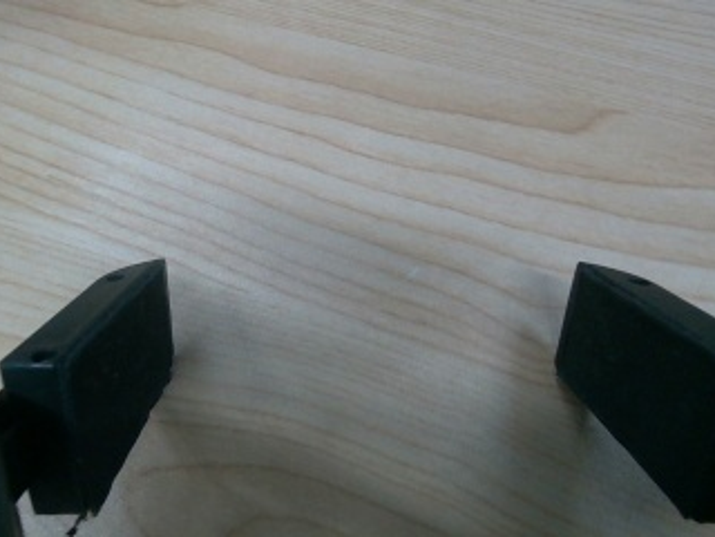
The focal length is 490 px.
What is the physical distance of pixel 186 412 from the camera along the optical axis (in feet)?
0.311

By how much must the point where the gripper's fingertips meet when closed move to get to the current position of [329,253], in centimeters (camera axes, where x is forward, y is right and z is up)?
(0.1, -0.6, 1.2)

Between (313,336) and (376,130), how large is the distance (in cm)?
6.1

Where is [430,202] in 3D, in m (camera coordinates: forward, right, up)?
(0.122, 0.018, 0.016)

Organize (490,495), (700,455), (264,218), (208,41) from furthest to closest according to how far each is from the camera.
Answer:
(208,41), (264,218), (490,495), (700,455)

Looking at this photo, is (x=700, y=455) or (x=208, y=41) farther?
(x=208, y=41)

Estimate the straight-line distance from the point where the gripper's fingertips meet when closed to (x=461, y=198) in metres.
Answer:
0.039

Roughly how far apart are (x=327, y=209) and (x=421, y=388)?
4.8 cm

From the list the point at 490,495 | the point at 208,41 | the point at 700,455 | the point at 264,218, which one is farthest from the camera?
the point at 208,41

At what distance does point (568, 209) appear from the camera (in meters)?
0.124

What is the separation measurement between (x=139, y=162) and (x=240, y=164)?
0.087ft

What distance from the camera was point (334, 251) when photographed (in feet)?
0.374

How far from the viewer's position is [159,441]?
92 millimetres

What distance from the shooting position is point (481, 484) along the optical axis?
0.307 feet

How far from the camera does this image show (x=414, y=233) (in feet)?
0.386

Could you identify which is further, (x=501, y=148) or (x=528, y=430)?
(x=501, y=148)

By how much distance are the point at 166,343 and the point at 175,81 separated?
0.271 ft

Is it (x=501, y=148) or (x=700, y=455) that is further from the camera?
(x=501, y=148)

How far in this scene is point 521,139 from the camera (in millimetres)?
134

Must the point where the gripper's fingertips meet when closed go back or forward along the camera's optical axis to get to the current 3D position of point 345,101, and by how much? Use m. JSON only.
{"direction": "forward", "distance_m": 0.023}

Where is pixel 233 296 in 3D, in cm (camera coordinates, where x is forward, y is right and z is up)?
(10.7, -2.8, -0.6)

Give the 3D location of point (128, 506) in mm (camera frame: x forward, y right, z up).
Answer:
(86, -43, -44)

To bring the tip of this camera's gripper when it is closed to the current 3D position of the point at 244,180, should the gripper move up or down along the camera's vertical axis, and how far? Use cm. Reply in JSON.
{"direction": "up", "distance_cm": 3.1}

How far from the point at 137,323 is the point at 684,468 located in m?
0.081

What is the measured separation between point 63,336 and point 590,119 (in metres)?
0.138

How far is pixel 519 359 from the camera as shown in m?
0.105

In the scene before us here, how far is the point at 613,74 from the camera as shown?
0.485 ft
